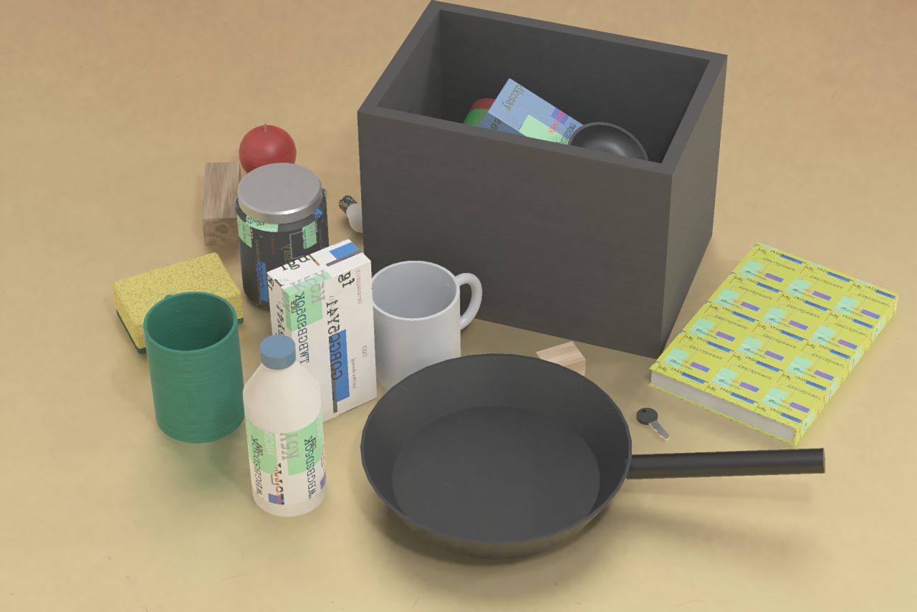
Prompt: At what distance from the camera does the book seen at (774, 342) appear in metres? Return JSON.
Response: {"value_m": 2.04}

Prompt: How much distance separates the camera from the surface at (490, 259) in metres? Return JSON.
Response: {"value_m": 2.05}

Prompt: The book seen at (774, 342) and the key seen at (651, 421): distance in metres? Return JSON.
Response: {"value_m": 0.15}

